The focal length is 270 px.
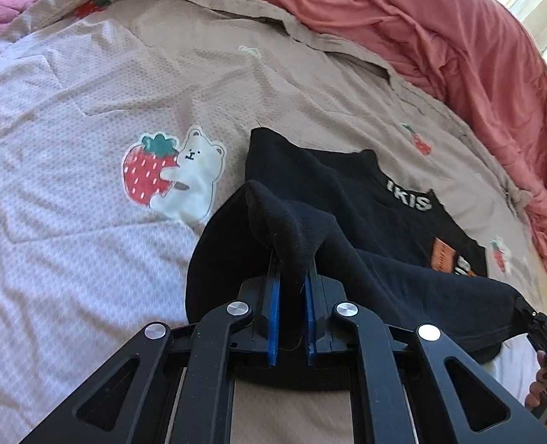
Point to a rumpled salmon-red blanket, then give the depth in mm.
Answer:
[420, 7], 355 mm

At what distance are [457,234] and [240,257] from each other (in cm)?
34.8

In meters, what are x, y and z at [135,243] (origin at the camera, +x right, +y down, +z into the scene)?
(-0.096, 0.017, 0.167)

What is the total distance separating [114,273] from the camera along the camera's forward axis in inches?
5.91

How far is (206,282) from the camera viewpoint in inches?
5.21

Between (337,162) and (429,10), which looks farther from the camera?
(429,10)

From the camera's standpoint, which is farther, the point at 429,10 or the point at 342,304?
the point at 429,10

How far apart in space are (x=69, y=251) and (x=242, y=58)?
11.28 inches

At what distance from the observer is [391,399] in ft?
0.143

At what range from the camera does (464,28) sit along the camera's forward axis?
0.363 m

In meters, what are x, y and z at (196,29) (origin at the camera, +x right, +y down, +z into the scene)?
(-0.111, -0.257, 0.279)

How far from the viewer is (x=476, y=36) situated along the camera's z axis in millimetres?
375

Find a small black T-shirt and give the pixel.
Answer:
[334, 196]

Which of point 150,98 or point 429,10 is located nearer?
point 150,98

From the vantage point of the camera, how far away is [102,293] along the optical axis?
0.140 meters

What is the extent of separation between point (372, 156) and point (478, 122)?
46.8 centimetres

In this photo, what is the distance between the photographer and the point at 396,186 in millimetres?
300

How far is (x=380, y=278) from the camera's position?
175 mm

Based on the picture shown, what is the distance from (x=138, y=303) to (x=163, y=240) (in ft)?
0.160

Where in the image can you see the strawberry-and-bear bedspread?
(76,101)
